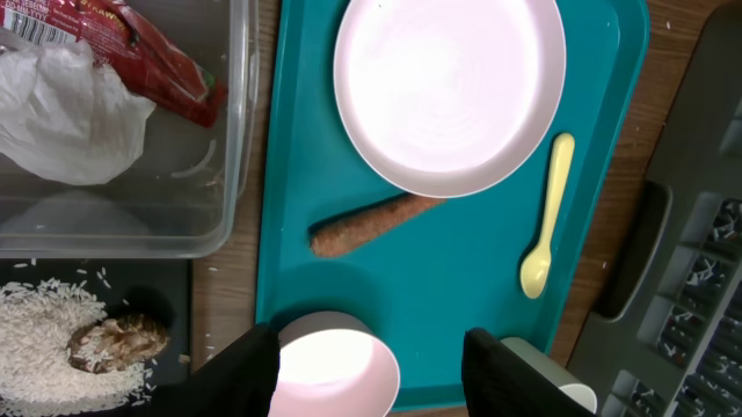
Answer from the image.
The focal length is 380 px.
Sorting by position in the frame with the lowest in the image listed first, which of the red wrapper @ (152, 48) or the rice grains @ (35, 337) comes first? The rice grains.
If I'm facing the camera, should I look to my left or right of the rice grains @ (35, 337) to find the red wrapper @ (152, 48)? Left.
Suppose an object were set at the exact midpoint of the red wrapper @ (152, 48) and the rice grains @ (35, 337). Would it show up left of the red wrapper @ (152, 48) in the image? Yes.
